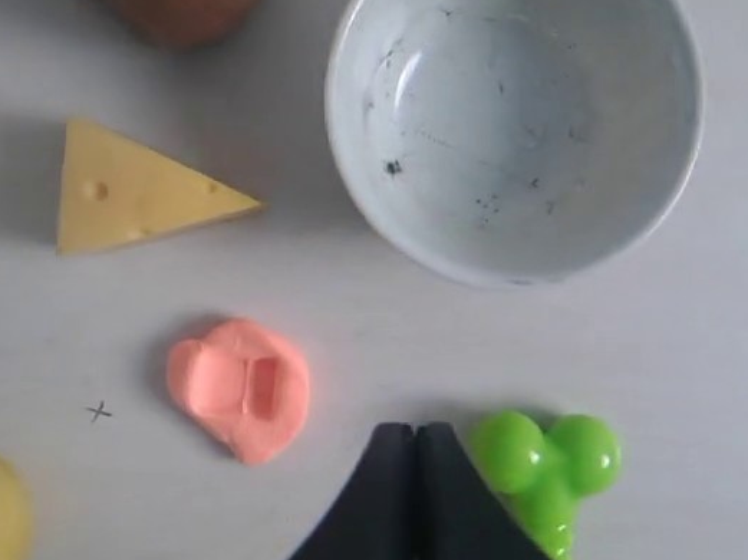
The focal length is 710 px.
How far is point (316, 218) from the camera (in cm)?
29.6
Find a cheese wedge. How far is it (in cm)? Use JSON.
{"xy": [125, 193], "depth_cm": 25.7}
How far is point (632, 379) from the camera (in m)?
0.31
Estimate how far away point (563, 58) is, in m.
0.28
